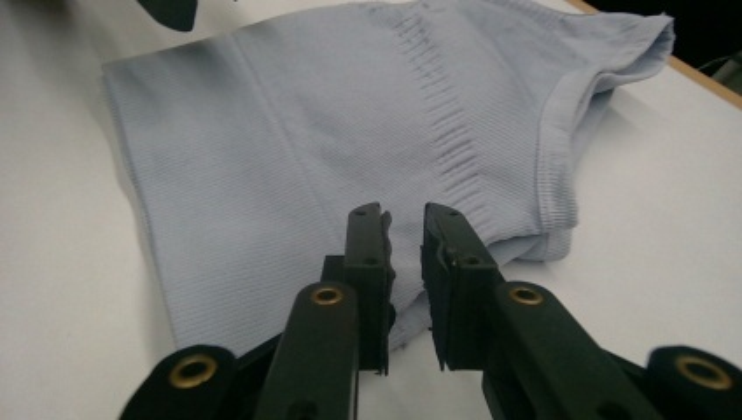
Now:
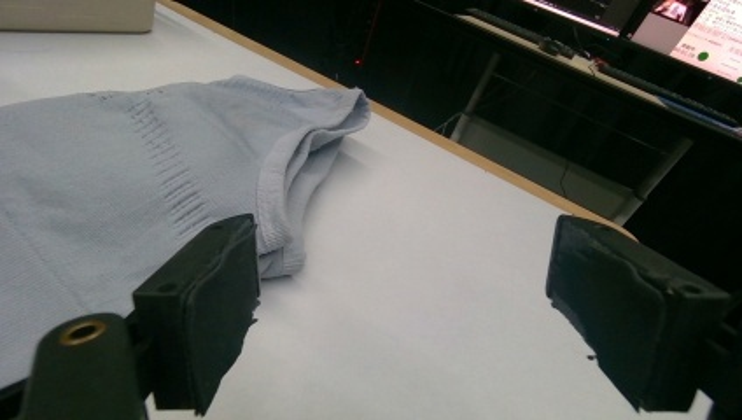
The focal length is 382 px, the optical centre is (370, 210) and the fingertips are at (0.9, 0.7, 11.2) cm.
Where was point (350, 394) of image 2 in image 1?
out of view
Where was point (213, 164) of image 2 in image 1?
[489, 106]
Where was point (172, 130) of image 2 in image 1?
[444, 55]
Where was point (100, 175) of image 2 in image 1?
[370, 103]
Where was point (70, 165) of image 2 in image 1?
[343, 87]
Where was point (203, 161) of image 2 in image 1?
[479, 102]
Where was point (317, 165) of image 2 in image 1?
[587, 120]
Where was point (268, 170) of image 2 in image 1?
[551, 124]
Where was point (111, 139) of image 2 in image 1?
[380, 59]
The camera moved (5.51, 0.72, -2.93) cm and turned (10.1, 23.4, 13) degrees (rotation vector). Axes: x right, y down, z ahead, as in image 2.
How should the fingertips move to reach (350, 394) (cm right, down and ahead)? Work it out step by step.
In image 1: out of view, so can't triangulate
Depth ≈ 16.5 cm
Right of the camera = (x − centre x) × depth ÷ focal length = (350 − 370) × 16.5 ÷ 382 = -0.9 cm
Down from the camera = (y − centre y) × depth ÷ focal length = (394 − 210) × 16.5 ÷ 382 = 7.9 cm
Offset = (right, down, depth) − fingertips = (-0.9, 7.9, 16.5) − (0.9, 0.7, 11.2) = (-1.8, 7.2, 5.3) cm
If I closed now, would that point be between the fingertips? no
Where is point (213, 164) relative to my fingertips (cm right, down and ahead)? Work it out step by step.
In image 1: (489, 106)
Lens distortion: small
Corrected for the turn = (489, 106) rotated by (-10.1, -23.4, -13) degrees = (312, 173)
Shift in x = 312 − 213 = 99 px
Pixels from centre = 312 − 370 = -58 px
Depth = (focal length × move right − pixels from centre × move ahead) ÷ shift = (382 × 5.51 − (-58) × (-2.93)) ÷ 99 = (2104.82 − 169.94) ÷ 99 = 1934.88 ÷ 99 = 19.5 cm
Right of the camera = (x − centre x) × depth ÷ focal length = (213 − 370) × 19.5 ÷ 382 = -8.0 cm
Down from the camera = (y − centre y) × depth ÷ focal length = (164 − 210) × 19.5 ÷ 382 = -2.3 cm
Offset = (right, down, depth) − fingertips = (-8.0, -2.3, 19.5) − (0.9, 0.7, 11.2) = (-8.9, -3.0, 8.3) cm
If I closed now, would that point be between the fingertips? no
